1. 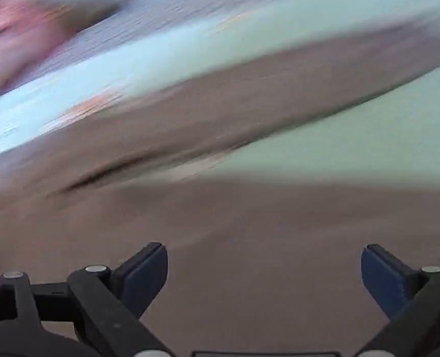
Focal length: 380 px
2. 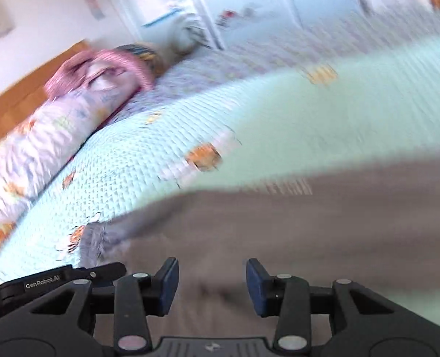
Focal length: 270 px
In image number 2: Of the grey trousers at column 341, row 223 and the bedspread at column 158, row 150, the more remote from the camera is the bedspread.
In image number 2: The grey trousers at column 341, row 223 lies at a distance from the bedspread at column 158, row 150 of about 20 inches.
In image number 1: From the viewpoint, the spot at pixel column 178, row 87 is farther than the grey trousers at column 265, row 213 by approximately 12 inches.
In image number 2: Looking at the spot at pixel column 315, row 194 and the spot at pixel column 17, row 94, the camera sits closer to the spot at pixel column 315, row 194.
